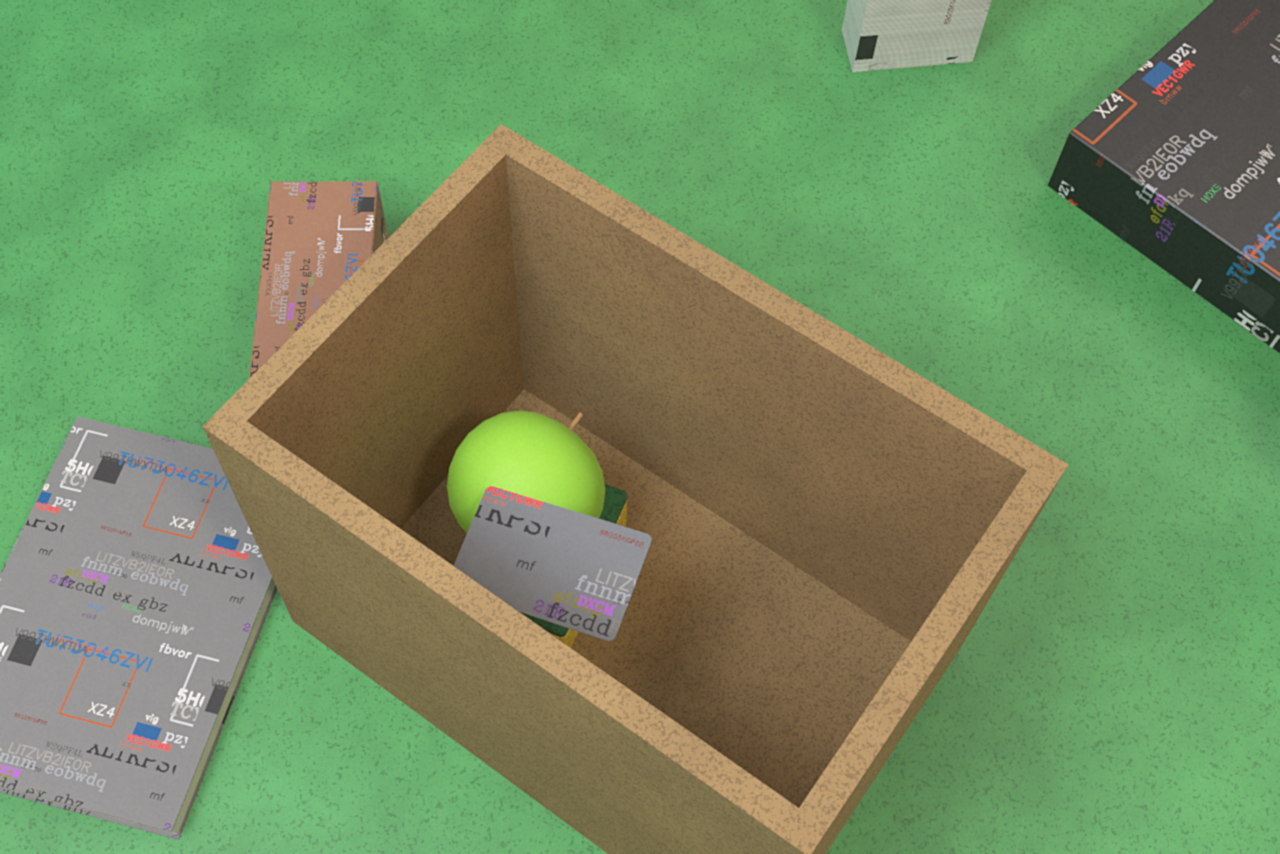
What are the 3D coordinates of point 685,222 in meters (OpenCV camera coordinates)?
(0.028, -0.128, 0.972)

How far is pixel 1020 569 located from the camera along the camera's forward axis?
34.06 inches

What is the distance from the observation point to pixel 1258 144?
0.945 meters

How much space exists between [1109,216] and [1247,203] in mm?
82

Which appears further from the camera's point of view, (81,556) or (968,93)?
(968,93)

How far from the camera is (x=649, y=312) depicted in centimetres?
74.6

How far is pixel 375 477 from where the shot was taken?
2.607ft

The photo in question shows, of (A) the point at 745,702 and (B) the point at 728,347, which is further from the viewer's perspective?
(A) the point at 745,702

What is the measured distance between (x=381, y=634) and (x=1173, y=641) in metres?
0.428

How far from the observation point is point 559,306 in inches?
31.50

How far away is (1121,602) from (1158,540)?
4.6 cm

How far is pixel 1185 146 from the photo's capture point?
943 millimetres

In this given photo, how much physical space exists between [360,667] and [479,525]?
13.0 cm

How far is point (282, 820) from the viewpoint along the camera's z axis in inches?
31.03

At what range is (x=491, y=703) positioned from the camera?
697 millimetres

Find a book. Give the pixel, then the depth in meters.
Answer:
[125, 628], 0.817 meters

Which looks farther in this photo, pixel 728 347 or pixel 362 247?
pixel 362 247

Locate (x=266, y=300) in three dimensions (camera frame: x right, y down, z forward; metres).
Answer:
(-0.202, -0.068, 0.840)
